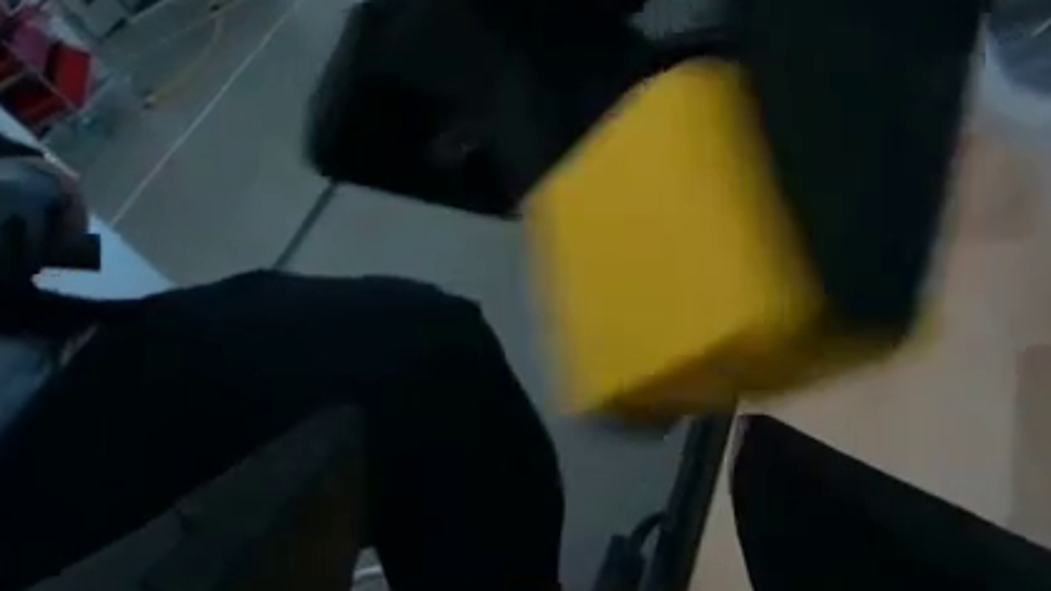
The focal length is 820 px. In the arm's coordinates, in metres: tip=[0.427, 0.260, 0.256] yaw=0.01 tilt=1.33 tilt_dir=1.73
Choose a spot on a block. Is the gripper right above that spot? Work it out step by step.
Block: at (680, 242)
Spot straight below the gripper: below the picture
Offset right in the picture ≈ 0.028 m
Offset up in the picture ≈ 0.001 m
Picture right, in the arm's axes = (cos(yaw), sin(yaw)) = (cos(0.01), sin(0.01)) = (1.000, 0.010)
Picture up, in the arm's axes = (-sin(yaw), cos(yaw)) = (-0.010, 1.000)
Move = offset right · picture right + offset up · picture up = 0.028 · (1.000, 0.010) + 0.001 · (-0.010, 1.000) = (0.028, 0.001) m
Goal = tip + move = (0.427, 0.260) + (0.028, 0.001) = (0.455, 0.261) m
Length of the move = √(0.028² + 0.001²) = 0.028 m
Lined up (within 0.02 m)? 0.028 ≥ 0.02, so no
